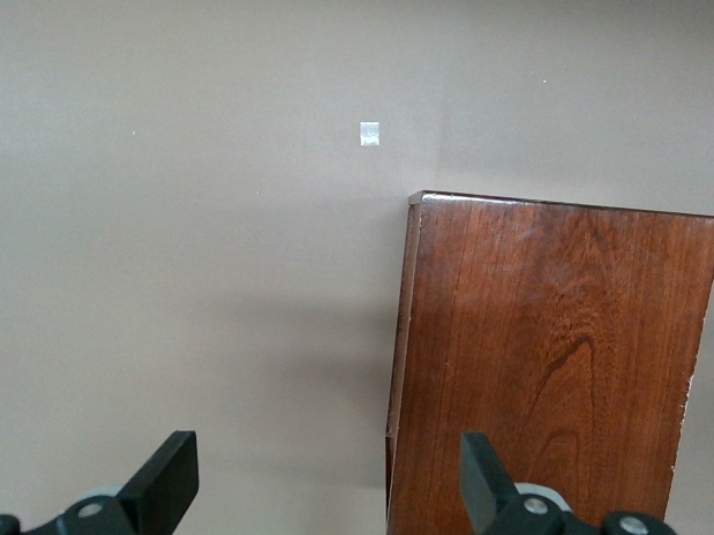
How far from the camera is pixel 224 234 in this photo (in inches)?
23.82

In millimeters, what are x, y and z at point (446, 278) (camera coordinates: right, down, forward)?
(78, 10, 391)

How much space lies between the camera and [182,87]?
0.58 m

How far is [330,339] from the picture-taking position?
617 mm

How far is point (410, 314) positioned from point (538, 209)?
0.14 metres

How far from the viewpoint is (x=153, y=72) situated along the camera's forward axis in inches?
22.91

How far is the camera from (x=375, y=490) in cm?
64.3

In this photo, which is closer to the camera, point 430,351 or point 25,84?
point 430,351

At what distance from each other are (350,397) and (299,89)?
42.0cm

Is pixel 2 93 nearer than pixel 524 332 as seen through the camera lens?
No

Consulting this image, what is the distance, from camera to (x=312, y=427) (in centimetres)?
63.4

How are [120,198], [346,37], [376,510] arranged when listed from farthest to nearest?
[376,510] → [120,198] → [346,37]

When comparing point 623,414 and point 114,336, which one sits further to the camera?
point 114,336

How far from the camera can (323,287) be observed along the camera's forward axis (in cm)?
60.8

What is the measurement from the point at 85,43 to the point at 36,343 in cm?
41.9

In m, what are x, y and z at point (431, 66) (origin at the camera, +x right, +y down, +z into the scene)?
(0.095, -0.254, 0.567)

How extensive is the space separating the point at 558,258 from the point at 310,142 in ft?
1.13

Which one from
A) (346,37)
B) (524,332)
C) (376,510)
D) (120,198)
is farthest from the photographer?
(376,510)

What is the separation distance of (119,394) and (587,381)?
0.61 metres

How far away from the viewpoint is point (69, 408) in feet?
2.12

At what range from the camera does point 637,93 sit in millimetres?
562

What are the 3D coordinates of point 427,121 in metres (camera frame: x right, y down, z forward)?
(0.090, -0.187, 0.576)

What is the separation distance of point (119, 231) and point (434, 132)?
1.459 ft
